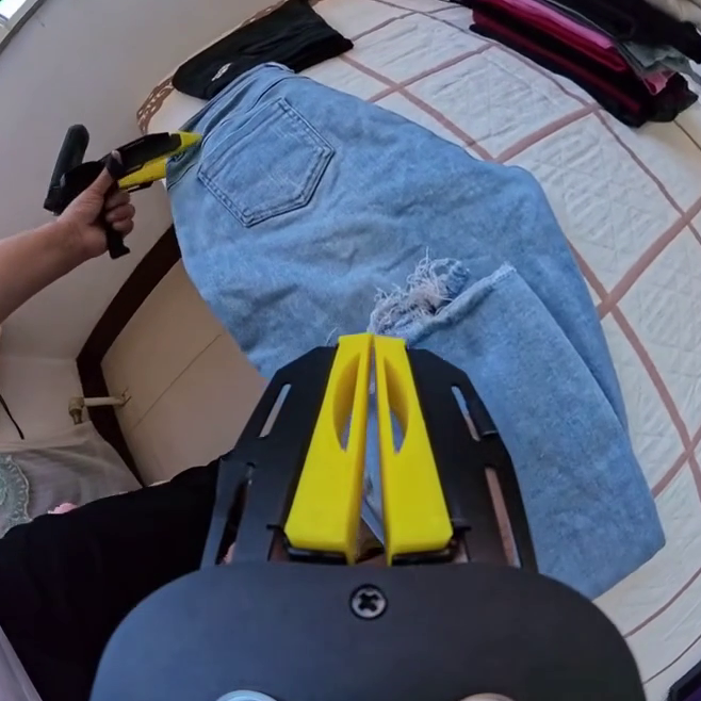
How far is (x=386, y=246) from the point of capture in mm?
304

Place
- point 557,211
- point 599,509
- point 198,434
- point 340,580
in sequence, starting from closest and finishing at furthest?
point 340,580 → point 599,509 → point 557,211 → point 198,434

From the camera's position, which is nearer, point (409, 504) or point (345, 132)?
point (409, 504)

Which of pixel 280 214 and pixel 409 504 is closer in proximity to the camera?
pixel 409 504

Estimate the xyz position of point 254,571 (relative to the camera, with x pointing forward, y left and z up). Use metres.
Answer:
(0.046, 0.020, -0.042)

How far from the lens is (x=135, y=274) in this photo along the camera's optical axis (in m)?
1.303

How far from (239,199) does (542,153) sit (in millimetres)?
404

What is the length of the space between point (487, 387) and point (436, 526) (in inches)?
8.88

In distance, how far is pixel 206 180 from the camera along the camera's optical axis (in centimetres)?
37.5

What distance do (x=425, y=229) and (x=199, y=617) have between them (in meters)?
0.330

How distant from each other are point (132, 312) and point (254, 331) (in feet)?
5.334

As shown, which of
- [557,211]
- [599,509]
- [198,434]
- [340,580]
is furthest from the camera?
[198,434]

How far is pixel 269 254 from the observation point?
33.9 centimetres

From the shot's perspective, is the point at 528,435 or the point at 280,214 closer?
the point at 528,435

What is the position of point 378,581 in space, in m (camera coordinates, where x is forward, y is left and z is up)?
(0.044, -0.004, -0.042)

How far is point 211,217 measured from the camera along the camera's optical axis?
1.212 ft

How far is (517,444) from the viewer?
23.9cm

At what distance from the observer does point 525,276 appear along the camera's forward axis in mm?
260

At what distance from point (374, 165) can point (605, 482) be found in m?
0.429

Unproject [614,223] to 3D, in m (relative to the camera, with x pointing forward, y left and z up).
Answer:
(0.261, -0.319, 0.170)

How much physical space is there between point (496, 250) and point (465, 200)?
6.6cm

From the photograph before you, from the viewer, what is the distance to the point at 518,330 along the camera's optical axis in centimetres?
25.5

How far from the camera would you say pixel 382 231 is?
1.008 feet
